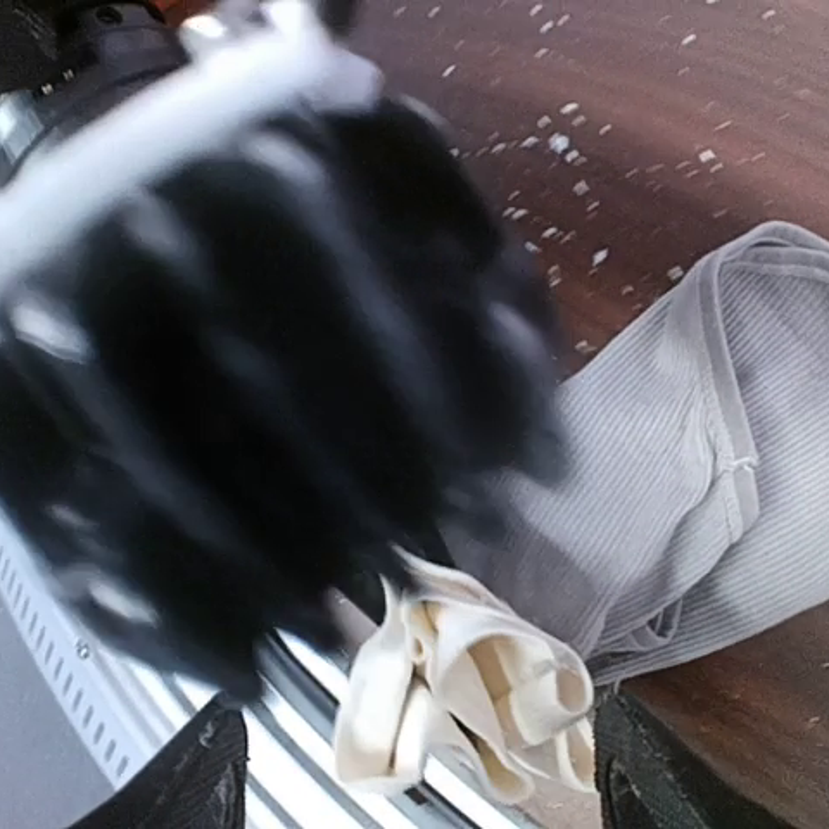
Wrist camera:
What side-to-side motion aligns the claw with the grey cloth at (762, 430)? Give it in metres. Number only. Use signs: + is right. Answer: +0.095
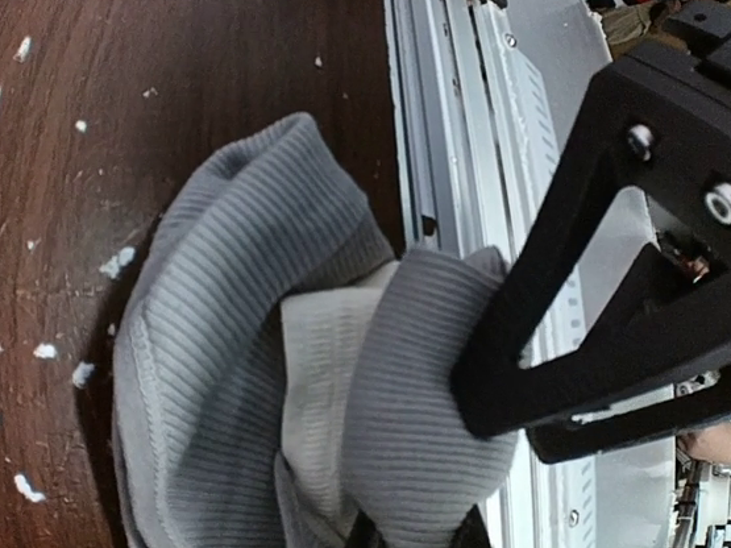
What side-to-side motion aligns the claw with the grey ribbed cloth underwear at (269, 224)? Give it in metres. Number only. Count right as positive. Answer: -0.029
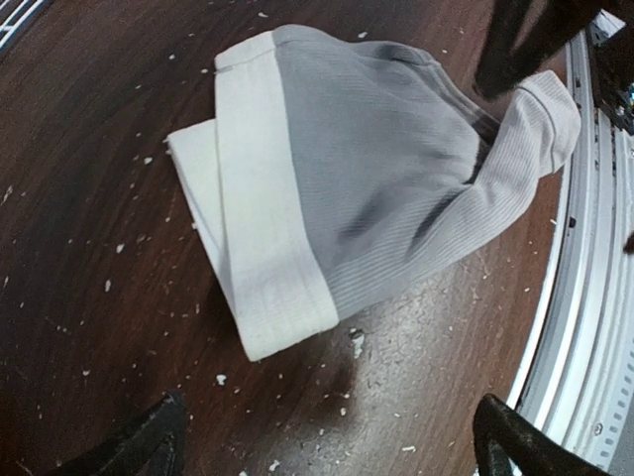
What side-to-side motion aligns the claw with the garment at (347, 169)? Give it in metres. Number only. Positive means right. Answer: +0.008
